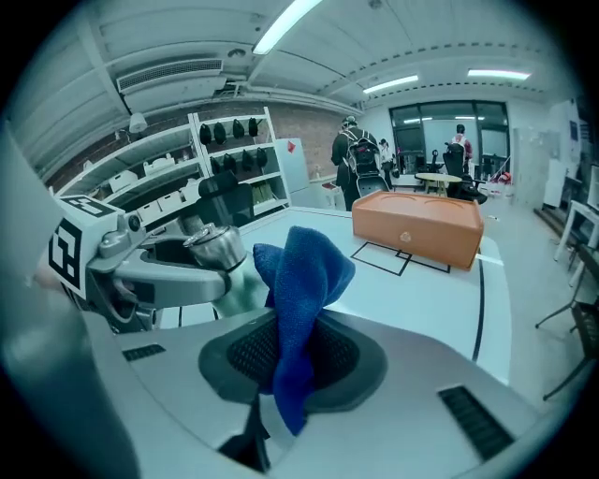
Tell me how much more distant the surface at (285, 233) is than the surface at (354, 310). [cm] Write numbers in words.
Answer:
twenty-eight centimetres
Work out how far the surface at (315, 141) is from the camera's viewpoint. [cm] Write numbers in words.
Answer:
three hundred eight centimetres
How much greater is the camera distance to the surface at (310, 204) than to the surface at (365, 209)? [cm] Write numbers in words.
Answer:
two hundred twenty-nine centimetres
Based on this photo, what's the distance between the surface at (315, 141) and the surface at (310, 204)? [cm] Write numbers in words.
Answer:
one hundred eighty-five centimetres
